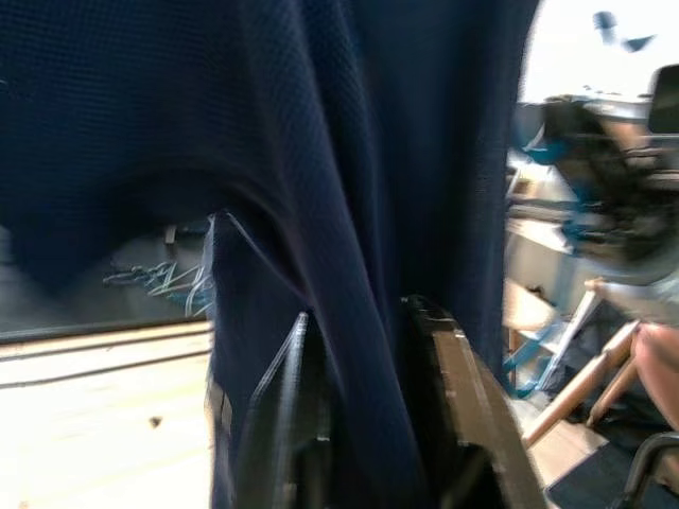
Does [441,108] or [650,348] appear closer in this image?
[441,108]

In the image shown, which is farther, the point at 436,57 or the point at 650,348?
the point at 650,348

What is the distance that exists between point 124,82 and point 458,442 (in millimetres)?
82

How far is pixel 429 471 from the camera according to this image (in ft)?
0.224

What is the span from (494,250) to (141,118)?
81mm

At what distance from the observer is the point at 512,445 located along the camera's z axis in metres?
0.062

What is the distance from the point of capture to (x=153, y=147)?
0.082m

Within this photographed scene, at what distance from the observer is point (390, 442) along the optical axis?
69 mm

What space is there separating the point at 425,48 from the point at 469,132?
2.1cm

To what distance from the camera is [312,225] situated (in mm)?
66

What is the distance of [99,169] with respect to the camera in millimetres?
83

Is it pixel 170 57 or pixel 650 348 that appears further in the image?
pixel 650 348

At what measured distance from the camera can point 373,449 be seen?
0.226 feet

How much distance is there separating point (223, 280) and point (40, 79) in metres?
0.074

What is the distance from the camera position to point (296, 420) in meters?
0.063

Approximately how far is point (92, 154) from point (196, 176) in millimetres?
19

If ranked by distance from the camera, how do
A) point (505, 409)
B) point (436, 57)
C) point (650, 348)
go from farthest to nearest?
point (650, 348)
point (436, 57)
point (505, 409)

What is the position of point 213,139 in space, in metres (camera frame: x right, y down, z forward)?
(-0.023, -0.020, 0.077)

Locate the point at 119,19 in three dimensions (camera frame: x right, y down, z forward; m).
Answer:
(-0.038, -0.039, 0.073)

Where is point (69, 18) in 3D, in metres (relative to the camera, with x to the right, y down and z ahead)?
(-0.046, -0.040, 0.073)

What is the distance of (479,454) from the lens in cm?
6.1

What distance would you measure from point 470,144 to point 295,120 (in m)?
0.051

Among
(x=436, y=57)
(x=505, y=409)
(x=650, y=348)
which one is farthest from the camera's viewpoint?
(x=650, y=348)
